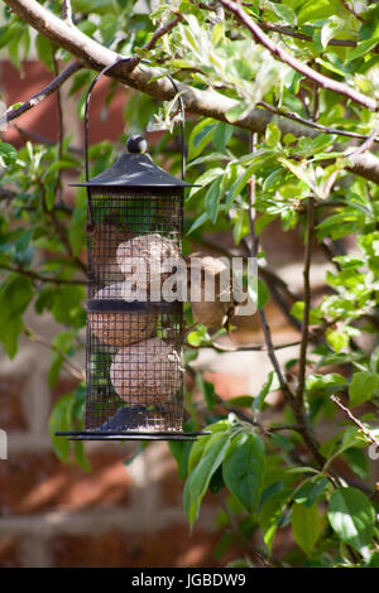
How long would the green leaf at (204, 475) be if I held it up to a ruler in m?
0.09
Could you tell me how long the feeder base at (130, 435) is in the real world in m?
0.14
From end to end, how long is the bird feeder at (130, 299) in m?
0.36
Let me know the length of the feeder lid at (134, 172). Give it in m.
0.11
